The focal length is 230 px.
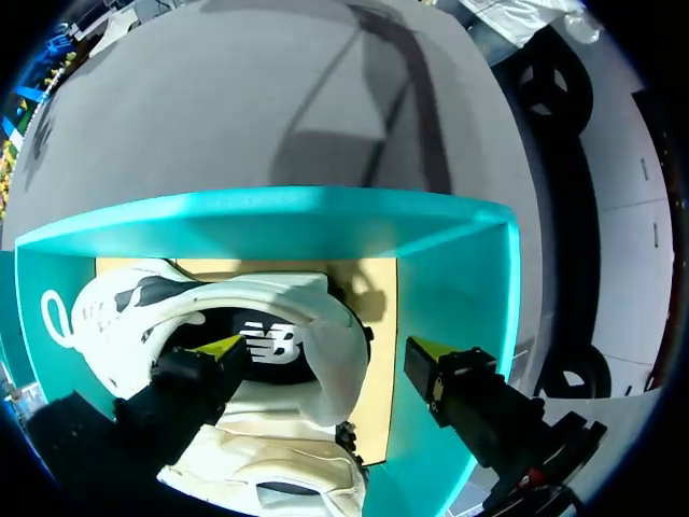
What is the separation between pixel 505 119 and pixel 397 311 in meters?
0.384

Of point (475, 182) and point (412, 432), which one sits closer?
point (412, 432)

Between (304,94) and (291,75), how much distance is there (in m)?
0.039

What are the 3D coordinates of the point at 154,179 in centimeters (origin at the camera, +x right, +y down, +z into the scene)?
(-20.4, -8.8, 18.3)

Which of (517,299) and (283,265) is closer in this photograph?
(517,299)

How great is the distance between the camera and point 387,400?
0.209 metres

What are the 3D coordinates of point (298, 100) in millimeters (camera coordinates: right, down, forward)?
(-43, -176, 209)

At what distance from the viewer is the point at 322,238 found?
0.112m

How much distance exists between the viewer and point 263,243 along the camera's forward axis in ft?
0.399

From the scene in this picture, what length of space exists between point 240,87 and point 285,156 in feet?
0.405

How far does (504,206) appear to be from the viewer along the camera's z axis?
0.255 ft

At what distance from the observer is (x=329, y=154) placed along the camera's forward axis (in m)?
0.212

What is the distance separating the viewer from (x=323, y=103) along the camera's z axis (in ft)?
0.698

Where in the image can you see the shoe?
[129, 312]

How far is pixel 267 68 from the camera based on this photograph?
0.670 ft

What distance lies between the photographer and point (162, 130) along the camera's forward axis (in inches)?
7.22

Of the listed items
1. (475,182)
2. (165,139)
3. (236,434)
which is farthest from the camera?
(475,182)

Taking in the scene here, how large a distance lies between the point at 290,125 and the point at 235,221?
0.184 m
